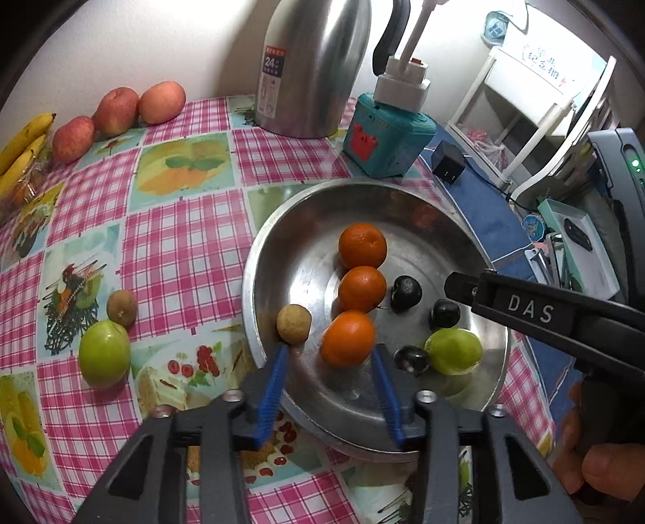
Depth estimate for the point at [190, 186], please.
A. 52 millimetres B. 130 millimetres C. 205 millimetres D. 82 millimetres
C
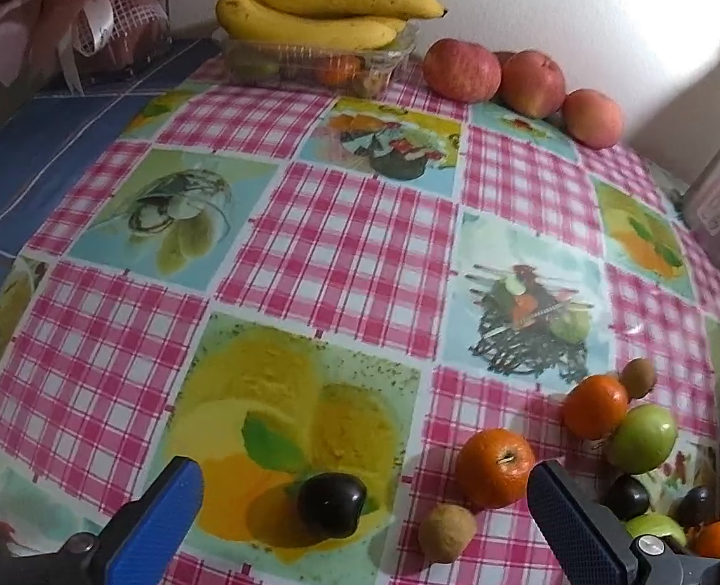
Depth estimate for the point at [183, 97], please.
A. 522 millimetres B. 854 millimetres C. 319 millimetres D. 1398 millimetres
C
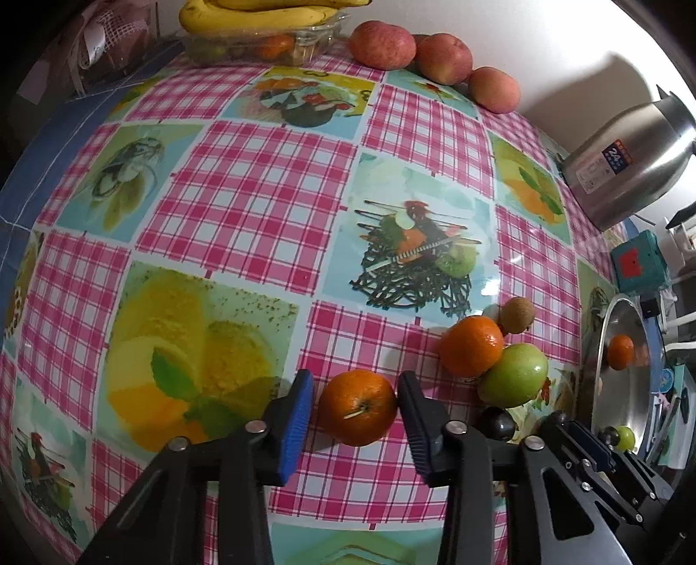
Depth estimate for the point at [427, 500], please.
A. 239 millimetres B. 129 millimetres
B
